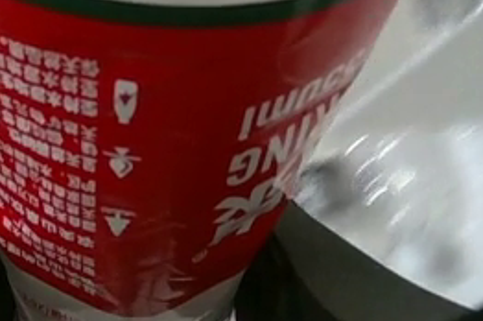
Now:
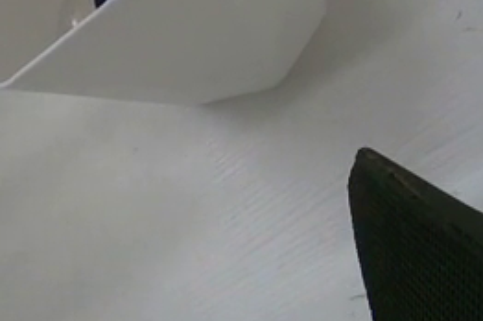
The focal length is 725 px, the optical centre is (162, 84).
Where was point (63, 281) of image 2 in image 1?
hidden
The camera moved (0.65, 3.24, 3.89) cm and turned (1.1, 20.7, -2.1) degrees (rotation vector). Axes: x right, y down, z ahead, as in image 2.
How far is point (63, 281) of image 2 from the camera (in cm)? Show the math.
In image 1: hidden, so can't triangulate
Depth ~ 55.5 cm
